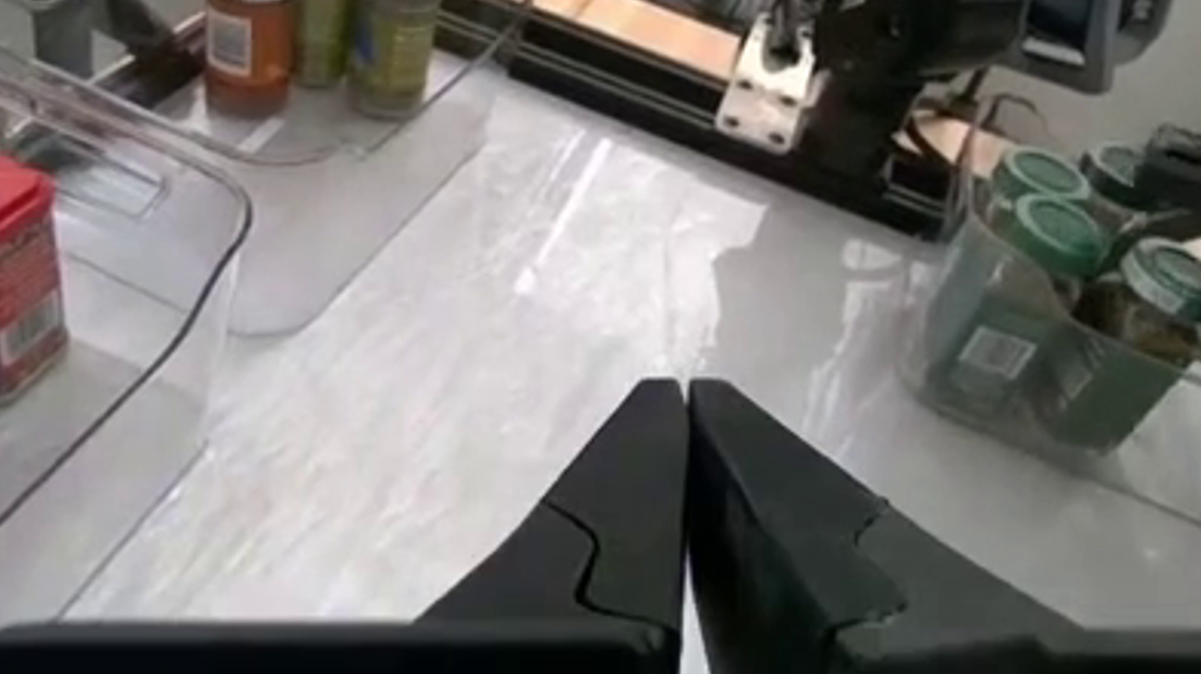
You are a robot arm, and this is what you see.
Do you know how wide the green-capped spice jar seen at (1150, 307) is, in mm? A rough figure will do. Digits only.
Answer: 50
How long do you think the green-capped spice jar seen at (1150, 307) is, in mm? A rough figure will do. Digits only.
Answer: 106
